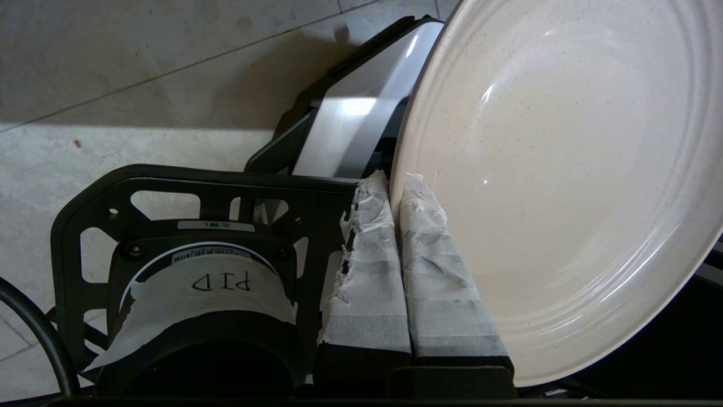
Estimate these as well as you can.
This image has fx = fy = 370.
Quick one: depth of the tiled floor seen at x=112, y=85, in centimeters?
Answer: ~55.3 centimeters
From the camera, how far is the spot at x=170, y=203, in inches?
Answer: ~25.5 inches
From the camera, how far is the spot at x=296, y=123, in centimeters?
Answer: ~45.4 centimeters
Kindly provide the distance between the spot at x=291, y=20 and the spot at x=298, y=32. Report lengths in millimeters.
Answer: ~21 millimeters
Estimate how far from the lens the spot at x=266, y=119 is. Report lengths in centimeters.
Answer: ~65.2 centimeters
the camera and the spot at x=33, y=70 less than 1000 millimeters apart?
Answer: Yes
